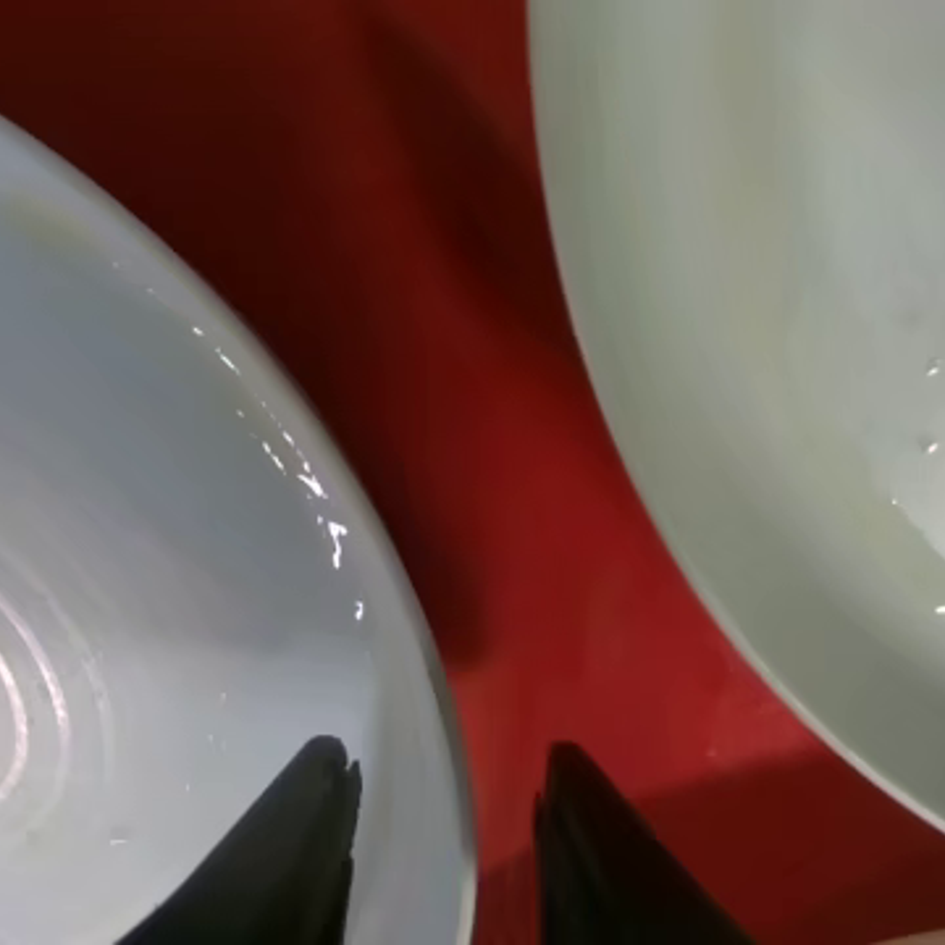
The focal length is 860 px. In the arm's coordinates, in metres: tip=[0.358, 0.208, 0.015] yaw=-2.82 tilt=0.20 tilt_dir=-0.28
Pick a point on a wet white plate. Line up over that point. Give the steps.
Wet white plate: pixel (6, 586)
Where the gripper would land: (459, 699)
Error right in the image ≈ -0.062 m
Error up in the image ≈ 0.012 m
Image right, in the arm's axes = (cos(yaw), sin(yaw)) = (cos(-2.82), sin(-2.82)) = (-0.949, -0.316)
Image up, in the arm's axes = (-sin(yaw), cos(yaw)) = (0.316, -0.949)
Move = error right · image right + error up · image up = -0.062 · (-0.949, -0.316) + 0.012 · (0.316, -0.949) = (0.063, 0.008) m
New position = tip + move = (0.358, 0.208) + (0.063, 0.008) = (0.421, 0.216) m
Distance to move = √(0.063² + 0.008²) = 0.064 m
Already lined up (within 0.02 m)? 0.064 ≥ 0.02, so no
